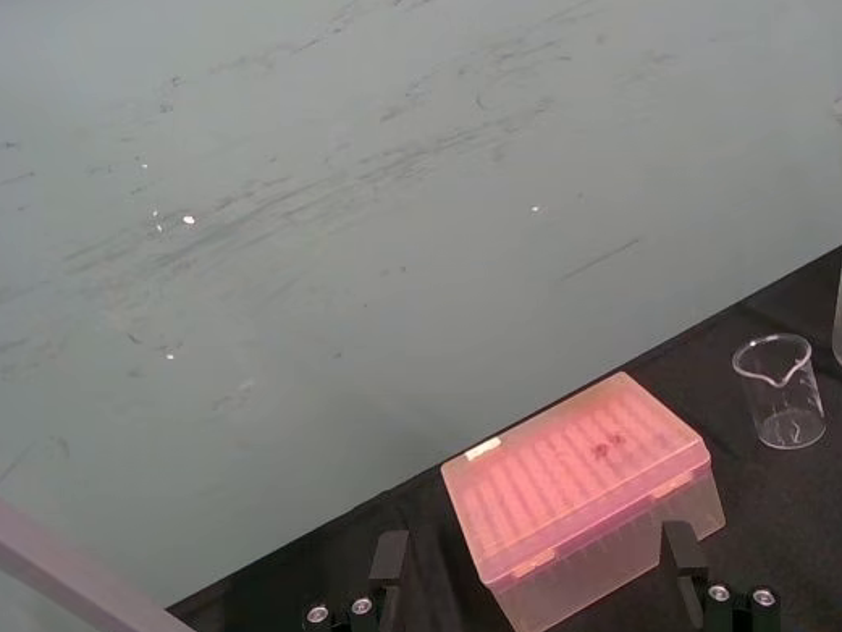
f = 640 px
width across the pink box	11.3 centimetres
